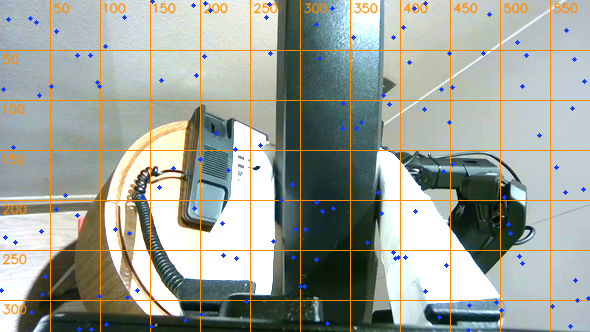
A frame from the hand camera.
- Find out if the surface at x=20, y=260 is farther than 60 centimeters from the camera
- Yes.
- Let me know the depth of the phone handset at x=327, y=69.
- 9.0 centimeters.
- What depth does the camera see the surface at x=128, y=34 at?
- 44.3 centimeters.
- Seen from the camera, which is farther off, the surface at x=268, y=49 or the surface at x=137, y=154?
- The surface at x=268, y=49.
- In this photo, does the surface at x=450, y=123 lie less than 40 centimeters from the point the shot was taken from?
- No.
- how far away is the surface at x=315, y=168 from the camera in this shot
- 9.4 centimeters.
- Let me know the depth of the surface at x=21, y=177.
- 63.8 centimeters.
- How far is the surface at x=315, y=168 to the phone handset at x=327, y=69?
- 3.0 centimeters.
